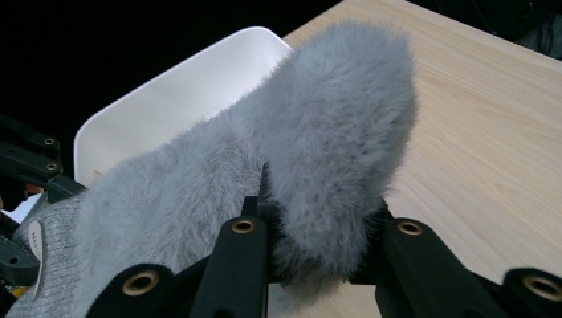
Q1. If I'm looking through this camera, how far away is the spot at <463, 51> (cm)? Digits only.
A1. 38.8

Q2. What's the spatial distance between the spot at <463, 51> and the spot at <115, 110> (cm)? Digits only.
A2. 46.9

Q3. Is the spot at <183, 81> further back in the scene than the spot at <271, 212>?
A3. Yes.

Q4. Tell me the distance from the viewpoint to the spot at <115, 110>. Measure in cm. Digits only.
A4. 37.1

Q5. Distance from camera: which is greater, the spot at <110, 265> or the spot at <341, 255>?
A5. spot at <110, 265>

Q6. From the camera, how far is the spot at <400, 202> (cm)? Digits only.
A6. 29.9

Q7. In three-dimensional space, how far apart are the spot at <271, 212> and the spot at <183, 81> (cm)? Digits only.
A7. 35.6

